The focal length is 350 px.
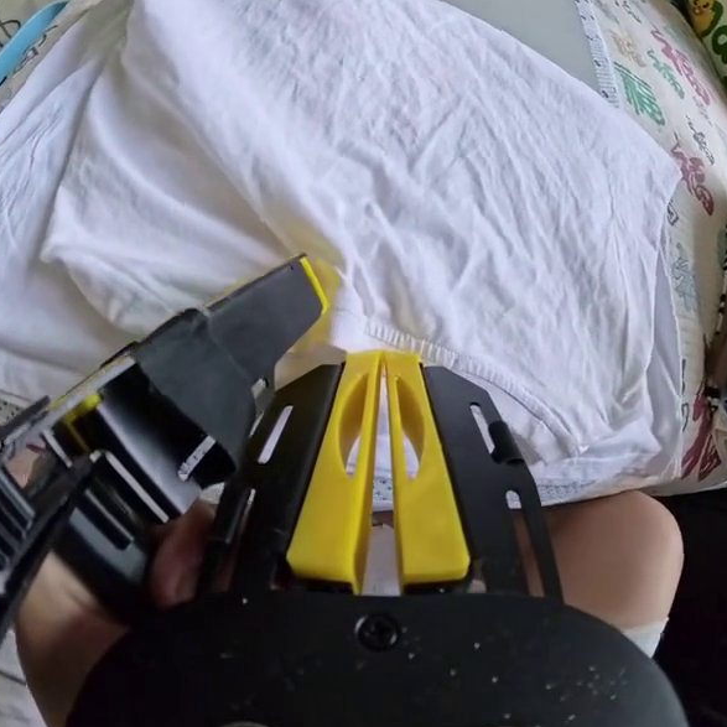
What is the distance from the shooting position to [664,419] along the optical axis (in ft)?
1.020

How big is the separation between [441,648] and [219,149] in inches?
10.42

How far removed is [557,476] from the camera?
0.918ft

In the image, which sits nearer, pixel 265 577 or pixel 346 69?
pixel 265 577

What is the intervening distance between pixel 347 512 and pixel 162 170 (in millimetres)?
235

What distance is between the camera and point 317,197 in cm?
21.6

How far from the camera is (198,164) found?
19.5 centimetres

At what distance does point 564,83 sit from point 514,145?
0.140 meters

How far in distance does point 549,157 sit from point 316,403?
323 millimetres

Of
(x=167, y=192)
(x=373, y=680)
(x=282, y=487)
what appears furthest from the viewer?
(x=167, y=192)

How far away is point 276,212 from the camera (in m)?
0.207

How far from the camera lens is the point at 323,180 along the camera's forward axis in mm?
218

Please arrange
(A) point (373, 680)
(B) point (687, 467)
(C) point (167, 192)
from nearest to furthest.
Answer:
(A) point (373, 680) < (C) point (167, 192) < (B) point (687, 467)

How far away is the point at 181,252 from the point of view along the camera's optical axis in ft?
0.631

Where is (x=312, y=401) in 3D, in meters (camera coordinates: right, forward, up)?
(-0.014, 0.097, -0.011)

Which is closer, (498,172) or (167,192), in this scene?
(167,192)

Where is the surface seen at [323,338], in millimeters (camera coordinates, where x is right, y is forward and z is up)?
(-24, 209, 15)

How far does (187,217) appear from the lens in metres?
0.194

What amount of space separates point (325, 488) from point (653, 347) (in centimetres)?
43.0

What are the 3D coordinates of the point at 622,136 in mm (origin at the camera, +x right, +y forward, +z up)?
(303, 293, 273)

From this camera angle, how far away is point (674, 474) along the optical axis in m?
0.325

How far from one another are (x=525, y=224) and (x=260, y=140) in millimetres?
213
